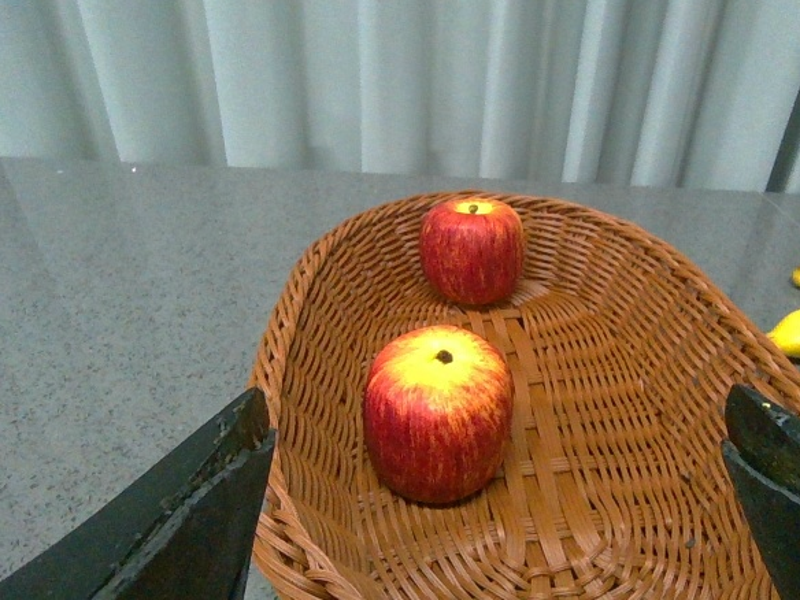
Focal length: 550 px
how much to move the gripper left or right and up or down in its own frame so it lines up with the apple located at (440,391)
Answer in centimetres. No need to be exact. 1 centimetre to the left, 8 centimetres down
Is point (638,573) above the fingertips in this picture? no
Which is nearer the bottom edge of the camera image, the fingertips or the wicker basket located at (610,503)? the wicker basket located at (610,503)
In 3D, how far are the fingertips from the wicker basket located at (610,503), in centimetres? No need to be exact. 18 centimetres
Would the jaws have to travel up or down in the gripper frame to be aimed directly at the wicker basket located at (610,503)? down
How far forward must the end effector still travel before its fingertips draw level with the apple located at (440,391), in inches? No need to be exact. 4 inches
